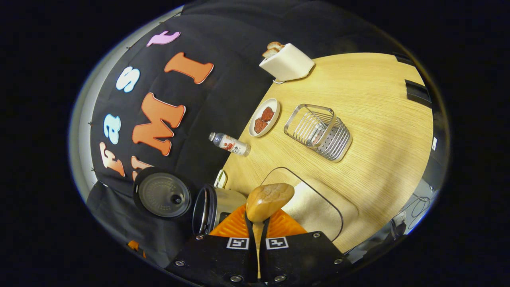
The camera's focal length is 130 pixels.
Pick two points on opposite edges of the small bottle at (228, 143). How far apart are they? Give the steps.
Physical size ≈ 19.9 cm
Edges: (209, 135), (249, 152)
Apparent size = √((249 − 209)² + (152 − 135)²) = 43 px
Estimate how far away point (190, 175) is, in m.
0.835
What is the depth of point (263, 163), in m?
0.477
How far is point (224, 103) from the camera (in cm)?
70.7
